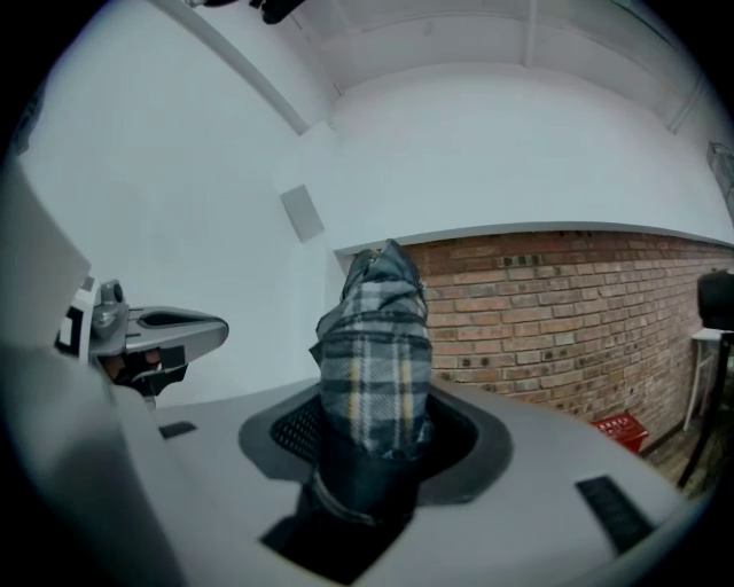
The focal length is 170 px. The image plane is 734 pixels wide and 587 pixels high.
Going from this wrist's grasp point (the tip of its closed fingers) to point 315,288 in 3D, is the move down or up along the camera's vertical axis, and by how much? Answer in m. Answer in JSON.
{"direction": "up", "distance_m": 0.072}

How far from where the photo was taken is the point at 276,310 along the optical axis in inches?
25.50

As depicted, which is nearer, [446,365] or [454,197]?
[454,197]

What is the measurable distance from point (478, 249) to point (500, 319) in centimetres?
31.8

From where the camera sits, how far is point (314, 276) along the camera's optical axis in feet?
2.382

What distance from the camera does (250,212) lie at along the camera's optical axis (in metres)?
0.548

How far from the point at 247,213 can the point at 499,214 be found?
94.9 centimetres

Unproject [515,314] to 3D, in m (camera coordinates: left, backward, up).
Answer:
(-0.605, -0.594, -0.091)

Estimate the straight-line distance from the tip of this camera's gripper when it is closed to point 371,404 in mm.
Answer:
44

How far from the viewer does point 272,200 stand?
2.106ft

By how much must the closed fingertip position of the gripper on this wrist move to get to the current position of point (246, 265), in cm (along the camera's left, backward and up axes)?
(43.4, -42.8, 15.1)

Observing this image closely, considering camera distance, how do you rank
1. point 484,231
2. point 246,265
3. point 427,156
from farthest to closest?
point 427,156, point 484,231, point 246,265

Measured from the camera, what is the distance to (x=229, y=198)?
466mm

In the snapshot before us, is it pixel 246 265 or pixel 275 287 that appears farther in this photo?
pixel 275 287

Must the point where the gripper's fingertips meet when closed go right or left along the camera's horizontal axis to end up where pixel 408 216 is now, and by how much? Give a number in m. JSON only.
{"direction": "right", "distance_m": 0.165}

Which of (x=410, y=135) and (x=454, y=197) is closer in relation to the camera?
(x=454, y=197)

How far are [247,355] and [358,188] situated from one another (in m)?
0.855

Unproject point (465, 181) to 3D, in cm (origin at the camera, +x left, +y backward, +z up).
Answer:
(-39.2, -59.1, 46.1)

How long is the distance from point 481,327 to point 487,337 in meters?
0.052

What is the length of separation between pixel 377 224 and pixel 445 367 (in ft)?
2.227

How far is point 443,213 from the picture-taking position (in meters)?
0.613

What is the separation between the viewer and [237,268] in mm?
506

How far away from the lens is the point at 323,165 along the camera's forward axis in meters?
0.753

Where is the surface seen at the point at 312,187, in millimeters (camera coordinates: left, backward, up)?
(254, -671, 465)

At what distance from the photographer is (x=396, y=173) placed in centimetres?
70.8

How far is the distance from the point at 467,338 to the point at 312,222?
2.753ft

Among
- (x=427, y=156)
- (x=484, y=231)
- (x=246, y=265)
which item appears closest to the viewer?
(x=246, y=265)
